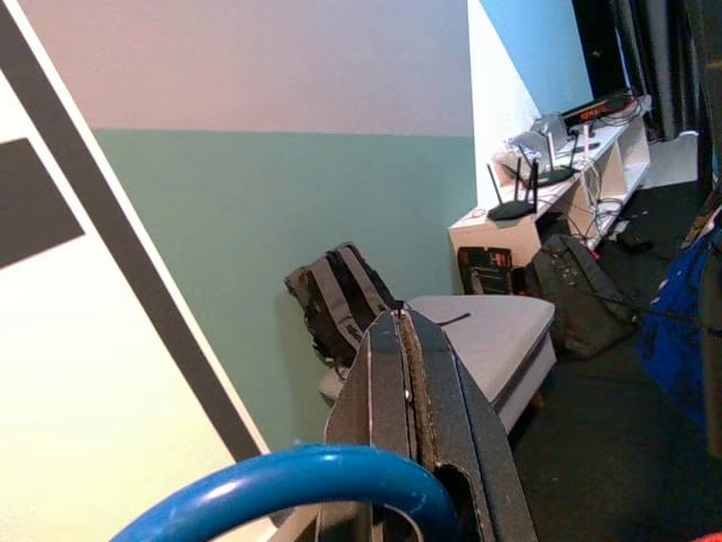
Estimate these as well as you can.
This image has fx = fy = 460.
What depth would a depth sensor at the camera report for the point at x=60, y=88?
Answer: Around 96 centimeters.
How far do you reckon the point at x=104, y=129 is from the point at x=60, y=88?
Answer: Around 11 centimeters.
Give the 3D distance separating the point at x=219, y=421 and the point at x=394, y=483.
Answer: Around 122 centimeters.
Which is at a greater distance from the camera, the point at x=219, y=421 or the point at x=394, y=483?
Answer: The point at x=219, y=421.
Could you estimate how far the point at x=46, y=421 is from the camera?
Answer: Around 93 centimeters.
quick q: the point at x=213, y=449 under 60 centimeters from the cam? Reply YES or NO.
Answer: NO.
Can you tell how far the point at x=536, y=346 is from the camera?
Answer: Around 119 centimeters.
